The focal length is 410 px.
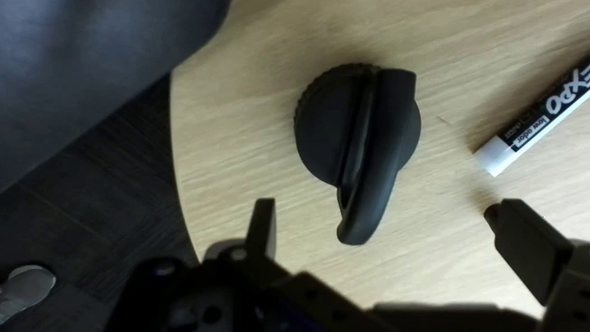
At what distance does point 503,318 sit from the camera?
9.2 centimetres

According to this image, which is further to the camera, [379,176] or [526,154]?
[526,154]

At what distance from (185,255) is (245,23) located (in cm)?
112.9

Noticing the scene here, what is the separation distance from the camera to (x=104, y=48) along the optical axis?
134 mm

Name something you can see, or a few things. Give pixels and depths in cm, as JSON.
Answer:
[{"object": "uncapped white marker", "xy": [557, 98], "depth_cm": 22.5}]

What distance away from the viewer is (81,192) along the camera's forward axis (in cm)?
110.9

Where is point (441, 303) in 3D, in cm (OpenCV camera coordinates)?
(11.5, 10.8, 32.1)

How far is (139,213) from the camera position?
1159 mm

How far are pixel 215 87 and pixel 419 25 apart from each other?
0.113 metres

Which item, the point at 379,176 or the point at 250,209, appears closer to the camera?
the point at 379,176

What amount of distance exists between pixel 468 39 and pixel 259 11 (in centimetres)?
11.2

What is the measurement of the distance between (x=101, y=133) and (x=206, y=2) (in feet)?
3.306

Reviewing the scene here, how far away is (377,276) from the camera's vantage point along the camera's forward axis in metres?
0.302

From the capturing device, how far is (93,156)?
3.475 ft

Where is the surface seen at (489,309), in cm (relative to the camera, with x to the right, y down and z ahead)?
(4.6, 3.4, 9.6)

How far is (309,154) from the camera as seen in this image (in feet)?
0.731

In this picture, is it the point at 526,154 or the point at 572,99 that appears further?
the point at 526,154

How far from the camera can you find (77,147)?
1.043m
